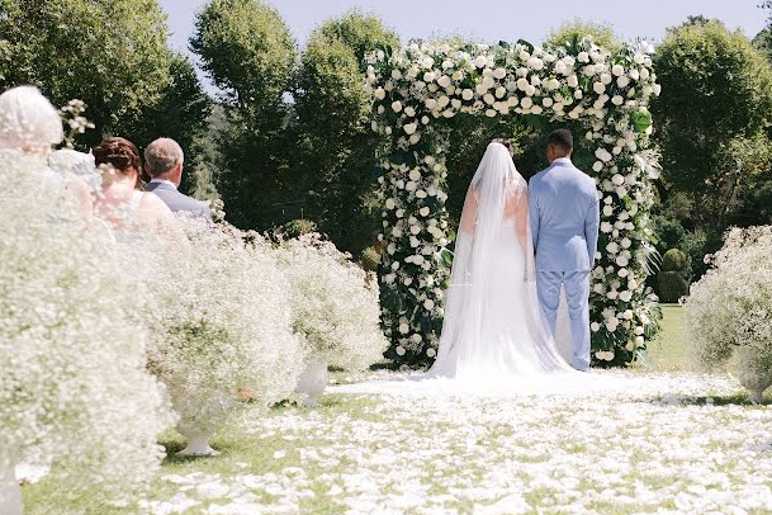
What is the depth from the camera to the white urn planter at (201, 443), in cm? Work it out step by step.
Edge pixels: (179, 453), (219, 454)
Real size across the line of sight: about 32.0 cm
Apparent size = sqrt((219 - 179)^2 + (454 - 453)^2) = 40 px
Focal length: about 900 px
Distance = focal length * real size / apparent size = 900 * 32.0 / 40 = 720.0 cm
